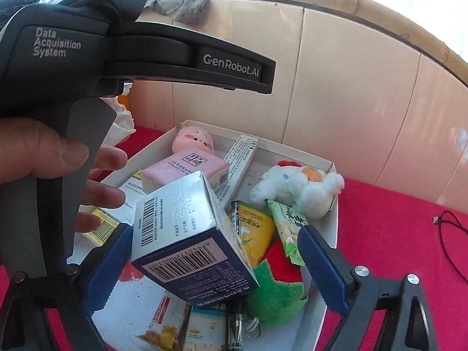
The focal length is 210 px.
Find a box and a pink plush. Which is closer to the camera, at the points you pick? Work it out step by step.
Box: pixel (187, 246), depth ≈ 8.9 cm
Pink plush: pixel (190, 136), depth ≈ 29.5 cm
Compare the depths: 8.9 < 29.5
Answer: box
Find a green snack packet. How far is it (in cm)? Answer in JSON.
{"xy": [289, 221], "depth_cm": 18.7}
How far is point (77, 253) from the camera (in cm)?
18.0
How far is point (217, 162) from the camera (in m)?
0.200
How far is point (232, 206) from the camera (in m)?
0.208
